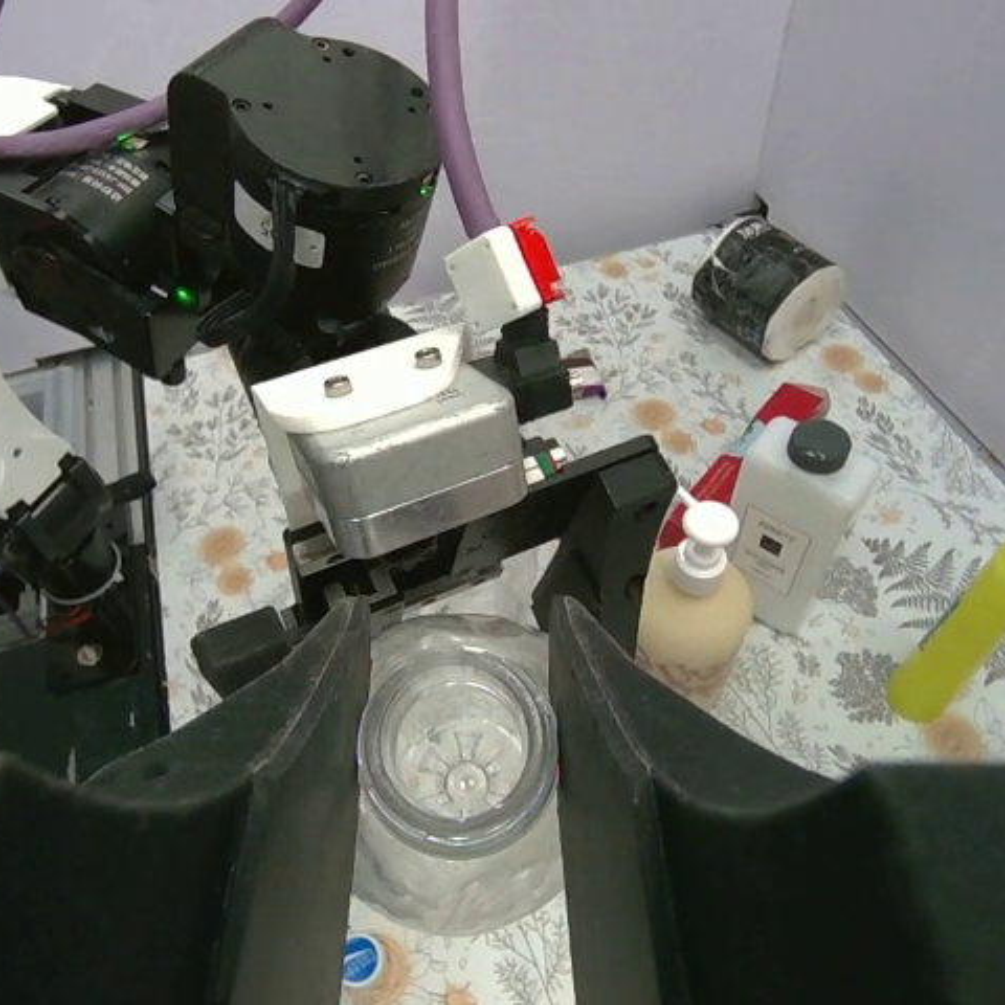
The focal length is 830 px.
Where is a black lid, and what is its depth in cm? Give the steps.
Pixel: (817, 444)
Edge pixels: (788, 447), (851, 447)
Apparent size = 851 - 788 = 63 px
True size ≈ 3.6 cm
Distance = focal length * true size / apparent size = 830 * 3.6 / 63 = 47.4 cm
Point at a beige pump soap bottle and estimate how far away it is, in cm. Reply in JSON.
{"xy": [696, 612], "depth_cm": 49.0}
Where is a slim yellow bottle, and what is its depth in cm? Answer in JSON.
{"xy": [924, 685], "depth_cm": 53.9}
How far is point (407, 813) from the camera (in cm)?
12.0
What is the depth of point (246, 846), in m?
0.061
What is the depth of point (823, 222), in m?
0.878
